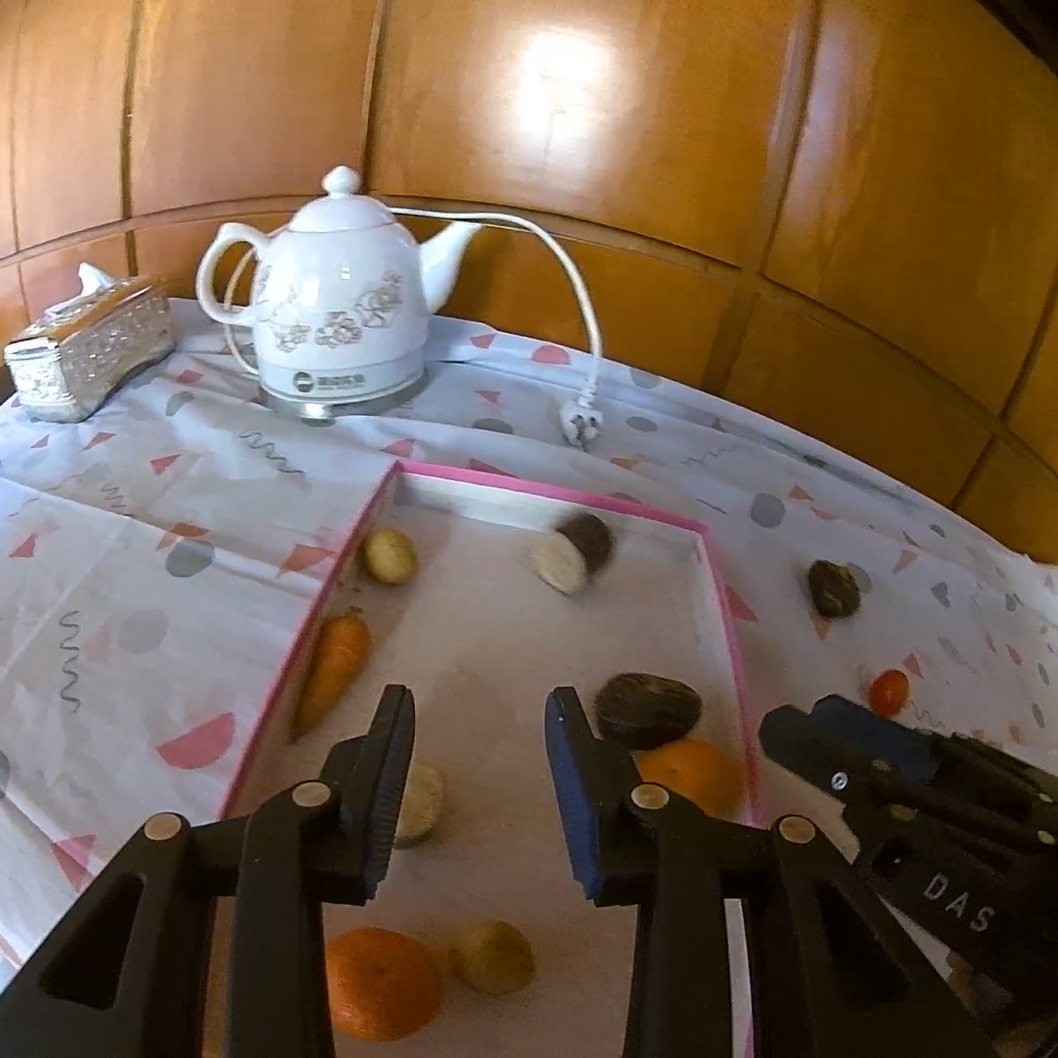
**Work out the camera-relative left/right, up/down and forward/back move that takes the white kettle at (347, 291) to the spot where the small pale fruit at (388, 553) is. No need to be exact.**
2 in right, then 7 in down, then 3 in back

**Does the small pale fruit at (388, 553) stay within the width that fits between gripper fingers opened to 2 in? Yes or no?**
yes

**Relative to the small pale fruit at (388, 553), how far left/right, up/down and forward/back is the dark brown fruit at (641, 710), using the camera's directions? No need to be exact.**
4 in right, then 2 in down, then 2 in back

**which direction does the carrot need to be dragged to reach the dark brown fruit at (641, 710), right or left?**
right

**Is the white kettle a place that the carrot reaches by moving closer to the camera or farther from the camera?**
farther

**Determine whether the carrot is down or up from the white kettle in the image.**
down

